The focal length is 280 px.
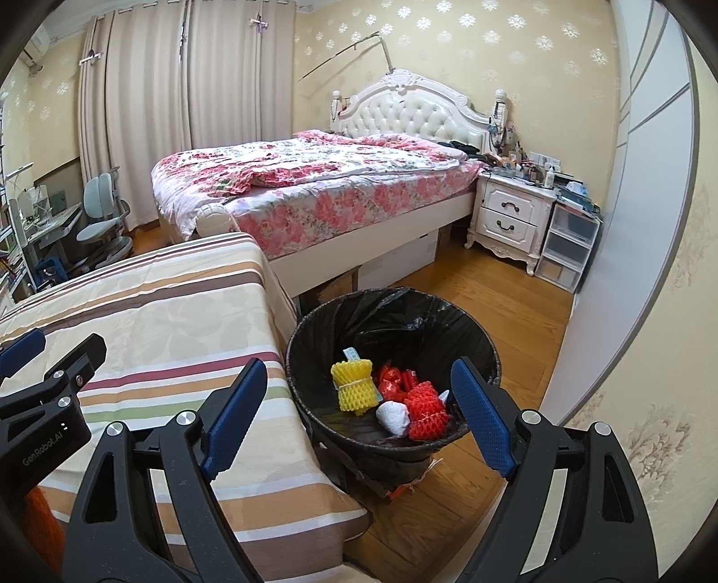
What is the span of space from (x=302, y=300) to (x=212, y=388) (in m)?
0.848

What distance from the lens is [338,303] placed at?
411 mm

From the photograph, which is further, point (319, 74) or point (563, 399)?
point (319, 74)

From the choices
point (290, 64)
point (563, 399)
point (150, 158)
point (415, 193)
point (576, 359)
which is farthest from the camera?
point (290, 64)

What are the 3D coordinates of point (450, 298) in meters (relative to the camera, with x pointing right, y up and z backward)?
(0.455, -0.045, -1.338)

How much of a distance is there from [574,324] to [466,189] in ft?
3.254

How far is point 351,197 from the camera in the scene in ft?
3.004

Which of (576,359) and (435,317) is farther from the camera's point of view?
(576,359)

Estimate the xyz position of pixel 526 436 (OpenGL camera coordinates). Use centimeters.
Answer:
(4.9, -4.3, -6.2)

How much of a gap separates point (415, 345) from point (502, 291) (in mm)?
1213

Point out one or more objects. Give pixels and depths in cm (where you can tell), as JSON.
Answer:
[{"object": "striped table", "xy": [147, 322], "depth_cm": 24.9}, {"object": "yellow foam net", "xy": [354, 386]}, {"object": "black-lined trash bin", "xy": [453, 322], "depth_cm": 38.8}, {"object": "pale wall panel", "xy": [628, 269]}, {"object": "white crumpled wad", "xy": [395, 416], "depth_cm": 33.9}, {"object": "white nightstand", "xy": [512, 215], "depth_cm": 146.8}]

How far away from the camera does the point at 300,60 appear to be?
2.472 meters

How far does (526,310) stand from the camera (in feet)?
4.129

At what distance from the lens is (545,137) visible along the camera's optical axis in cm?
140.5

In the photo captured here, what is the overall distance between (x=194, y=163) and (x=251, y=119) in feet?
4.689

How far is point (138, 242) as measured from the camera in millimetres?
1939

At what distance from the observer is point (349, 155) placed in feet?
4.006

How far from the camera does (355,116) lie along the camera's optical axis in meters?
2.381
